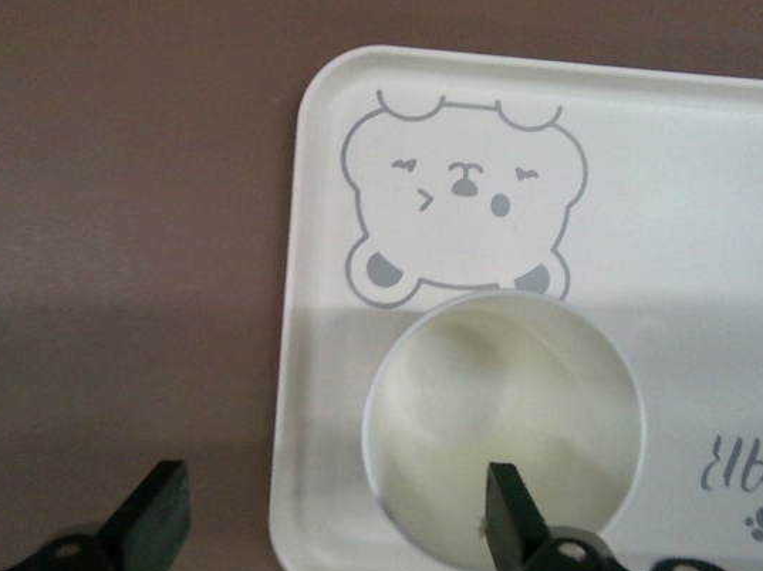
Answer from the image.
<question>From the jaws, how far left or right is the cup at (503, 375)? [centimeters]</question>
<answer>right 6.5 cm</answer>
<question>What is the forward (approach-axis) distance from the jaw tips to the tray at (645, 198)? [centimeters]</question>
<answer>7.7 cm</answer>
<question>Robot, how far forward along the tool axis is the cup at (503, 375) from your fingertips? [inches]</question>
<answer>2.6 in</answer>
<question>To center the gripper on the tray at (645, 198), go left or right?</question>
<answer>right</answer>
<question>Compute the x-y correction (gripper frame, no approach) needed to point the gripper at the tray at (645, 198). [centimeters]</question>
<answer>right 12.7 cm and up 9.4 cm</answer>
